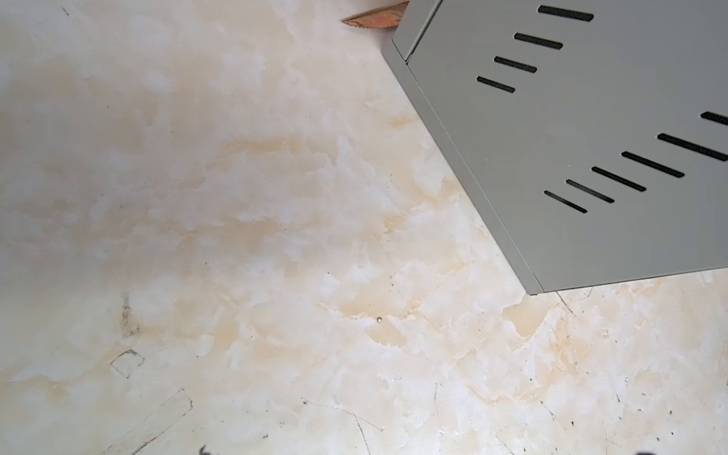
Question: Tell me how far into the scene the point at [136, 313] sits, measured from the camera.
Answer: 255 millimetres

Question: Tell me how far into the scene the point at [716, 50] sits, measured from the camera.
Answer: 139 millimetres

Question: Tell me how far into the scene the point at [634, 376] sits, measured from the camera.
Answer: 324 millimetres

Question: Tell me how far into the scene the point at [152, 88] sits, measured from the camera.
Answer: 282 millimetres

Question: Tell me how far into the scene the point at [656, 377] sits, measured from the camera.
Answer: 330 millimetres

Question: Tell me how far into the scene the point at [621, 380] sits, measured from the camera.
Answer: 320 millimetres

